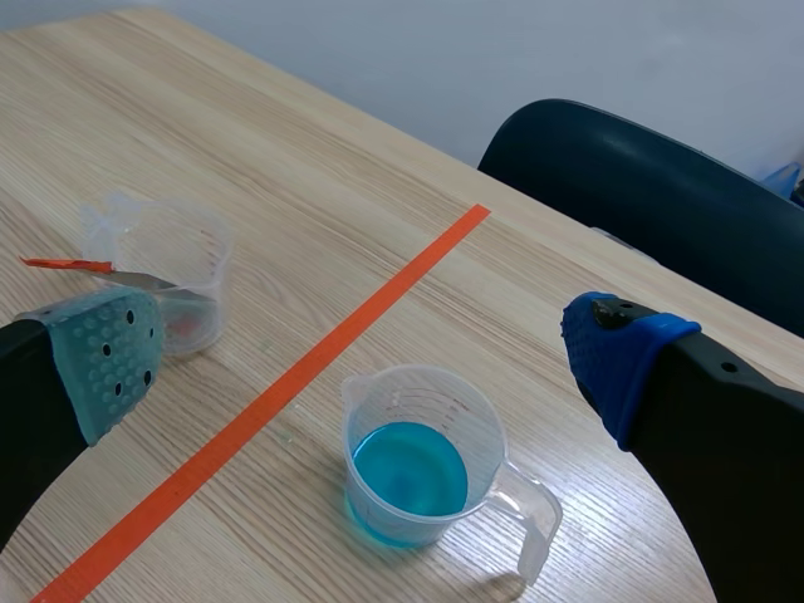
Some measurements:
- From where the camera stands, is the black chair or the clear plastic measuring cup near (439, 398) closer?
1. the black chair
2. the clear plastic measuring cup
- 2. the clear plastic measuring cup
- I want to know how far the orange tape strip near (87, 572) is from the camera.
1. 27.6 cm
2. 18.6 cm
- 1. 27.6 cm
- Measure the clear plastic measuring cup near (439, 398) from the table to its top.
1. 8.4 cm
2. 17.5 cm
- 1. 8.4 cm
